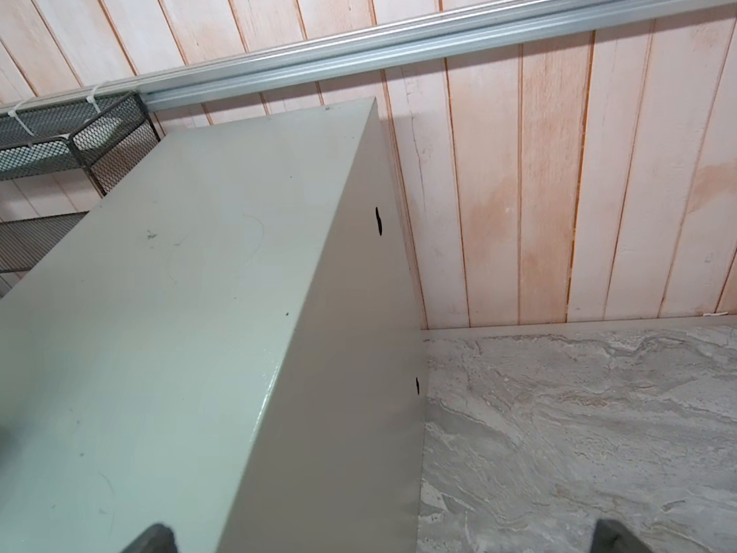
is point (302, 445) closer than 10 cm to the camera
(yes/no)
No
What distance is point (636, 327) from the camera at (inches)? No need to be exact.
Somewhere near 23 in.
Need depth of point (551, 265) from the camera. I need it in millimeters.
Looks like 590 mm.
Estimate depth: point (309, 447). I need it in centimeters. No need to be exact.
I'd say 21 cm.
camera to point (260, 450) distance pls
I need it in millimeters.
I'd estimate 165 mm.
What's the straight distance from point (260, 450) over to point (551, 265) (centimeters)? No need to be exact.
It's about 52 cm.
